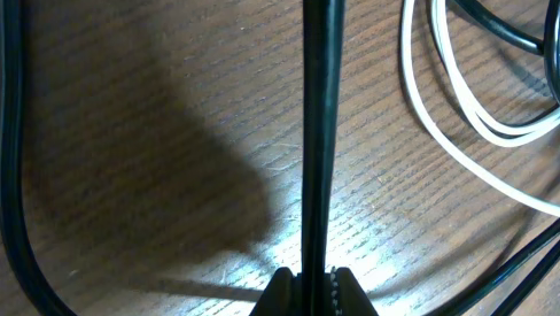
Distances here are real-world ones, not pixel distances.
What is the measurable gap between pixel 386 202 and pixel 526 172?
67 mm

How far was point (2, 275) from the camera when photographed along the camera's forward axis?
9.8 centimetres

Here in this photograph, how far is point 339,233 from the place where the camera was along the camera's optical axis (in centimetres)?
12.2

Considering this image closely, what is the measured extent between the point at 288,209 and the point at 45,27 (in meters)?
0.08

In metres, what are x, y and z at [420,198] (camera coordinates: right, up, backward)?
(0.051, -0.014, -0.130)

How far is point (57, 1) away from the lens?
9.3cm

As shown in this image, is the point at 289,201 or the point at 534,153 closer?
the point at 289,201

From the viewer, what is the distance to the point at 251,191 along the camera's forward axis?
11.2 cm

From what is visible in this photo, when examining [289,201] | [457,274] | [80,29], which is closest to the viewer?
[80,29]

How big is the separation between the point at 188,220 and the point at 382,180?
6.3 cm

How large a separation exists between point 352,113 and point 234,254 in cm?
5.7

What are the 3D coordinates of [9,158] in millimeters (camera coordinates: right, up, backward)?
(-64, 0, -94)

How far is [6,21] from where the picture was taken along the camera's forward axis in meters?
0.09

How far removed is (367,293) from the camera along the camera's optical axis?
0.423 ft

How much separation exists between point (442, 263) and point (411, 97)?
6.5cm

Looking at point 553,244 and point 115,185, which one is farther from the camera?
point 553,244

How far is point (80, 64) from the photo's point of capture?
0.10 m

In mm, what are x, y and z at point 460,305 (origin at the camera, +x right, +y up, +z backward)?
(72, -58, -141)

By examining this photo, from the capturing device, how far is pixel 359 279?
127 mm

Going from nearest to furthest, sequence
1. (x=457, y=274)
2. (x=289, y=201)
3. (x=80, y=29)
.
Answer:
(x=80, y=29) < (x=289, y=201) < (x=457, y=274)

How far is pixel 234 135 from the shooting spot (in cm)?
10.9

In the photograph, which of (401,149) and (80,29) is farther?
(401,149)
